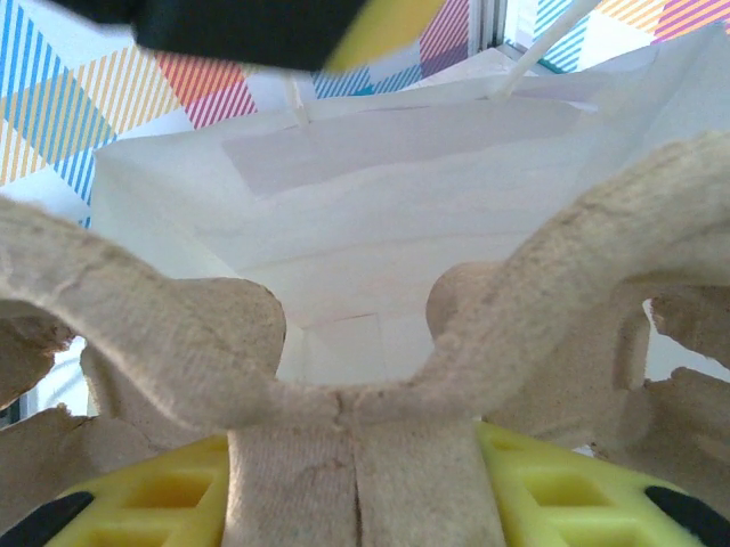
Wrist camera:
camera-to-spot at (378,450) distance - 6.2 centimeters
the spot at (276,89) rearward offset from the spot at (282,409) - 54.7 centimeters
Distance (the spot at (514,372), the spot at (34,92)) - 60.2 centimeters
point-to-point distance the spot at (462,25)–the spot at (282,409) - 75.3 centimeters
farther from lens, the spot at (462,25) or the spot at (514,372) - the spot at (462,25)
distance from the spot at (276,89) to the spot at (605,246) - 62.3 centimeters
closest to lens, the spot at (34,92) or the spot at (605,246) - the spot at (605,246)
